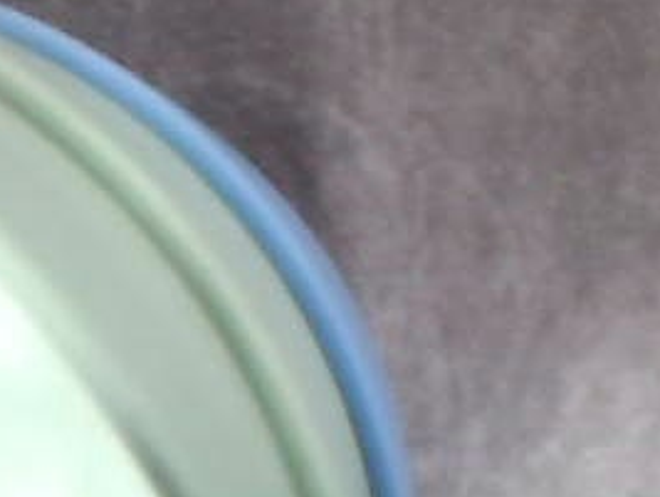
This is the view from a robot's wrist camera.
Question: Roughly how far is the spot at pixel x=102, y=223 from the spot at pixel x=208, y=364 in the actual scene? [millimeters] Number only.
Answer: 15

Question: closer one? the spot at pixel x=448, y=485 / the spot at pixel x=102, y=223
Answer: spot at pixel x=102, y=223

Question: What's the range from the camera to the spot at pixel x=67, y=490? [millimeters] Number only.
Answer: 157

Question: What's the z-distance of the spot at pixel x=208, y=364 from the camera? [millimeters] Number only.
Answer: 98

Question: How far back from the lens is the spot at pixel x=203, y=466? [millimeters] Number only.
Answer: 89

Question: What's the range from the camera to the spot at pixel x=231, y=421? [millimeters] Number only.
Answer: 97

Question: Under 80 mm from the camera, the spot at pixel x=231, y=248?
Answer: No.

